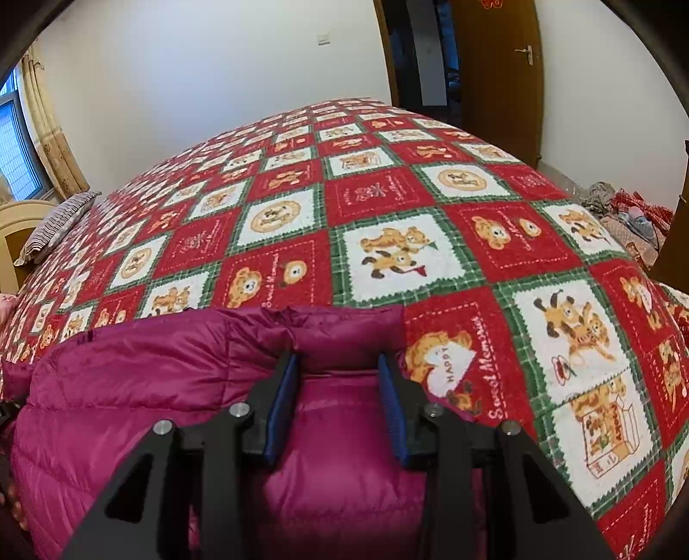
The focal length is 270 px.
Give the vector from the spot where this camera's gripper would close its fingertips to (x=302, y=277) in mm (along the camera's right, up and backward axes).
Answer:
(-24, 48, -51)

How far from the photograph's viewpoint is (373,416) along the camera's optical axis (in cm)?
9.9

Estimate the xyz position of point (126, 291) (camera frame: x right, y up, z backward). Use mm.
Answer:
(-235, 3, -227)

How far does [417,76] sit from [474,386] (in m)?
4.018

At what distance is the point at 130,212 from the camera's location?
0.444 m

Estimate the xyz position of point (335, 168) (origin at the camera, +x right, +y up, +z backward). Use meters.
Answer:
(-0.001, 0.156, -0.303)

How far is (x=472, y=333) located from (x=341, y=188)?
20.0 centimetres

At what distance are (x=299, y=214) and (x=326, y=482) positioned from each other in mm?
218

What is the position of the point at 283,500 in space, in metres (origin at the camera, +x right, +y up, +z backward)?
(-0.019, -0.073, -0.071)

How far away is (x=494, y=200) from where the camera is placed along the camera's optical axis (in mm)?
201

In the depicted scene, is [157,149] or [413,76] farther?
[413,76]

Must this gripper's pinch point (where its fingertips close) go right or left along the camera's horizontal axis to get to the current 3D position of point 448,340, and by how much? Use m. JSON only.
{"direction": "right", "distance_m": 0.056}

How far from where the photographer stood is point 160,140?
1.455m

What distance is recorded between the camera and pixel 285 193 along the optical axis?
0.278 meters

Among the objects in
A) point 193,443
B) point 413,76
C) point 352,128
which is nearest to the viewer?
point 193,443

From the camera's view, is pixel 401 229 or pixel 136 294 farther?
pixel 136 294

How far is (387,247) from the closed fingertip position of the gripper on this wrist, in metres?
0.094

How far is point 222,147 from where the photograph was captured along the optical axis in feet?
2.116

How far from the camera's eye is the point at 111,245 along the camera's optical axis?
1.088 feet

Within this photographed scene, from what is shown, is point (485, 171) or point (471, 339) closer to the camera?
point (471, 339)

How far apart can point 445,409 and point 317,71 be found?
2132 millimetres

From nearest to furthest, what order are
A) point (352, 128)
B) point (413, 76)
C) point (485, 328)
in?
point (485, 328) < point (352, 128) < point (413, 76)

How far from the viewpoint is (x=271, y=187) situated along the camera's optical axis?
0.301m

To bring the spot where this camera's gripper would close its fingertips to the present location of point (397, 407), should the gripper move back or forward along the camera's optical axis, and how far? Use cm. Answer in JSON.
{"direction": "back", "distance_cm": 5.1}

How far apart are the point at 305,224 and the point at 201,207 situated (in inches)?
7.60

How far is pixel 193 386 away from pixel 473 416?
0.128 meters

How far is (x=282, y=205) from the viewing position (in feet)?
0.851
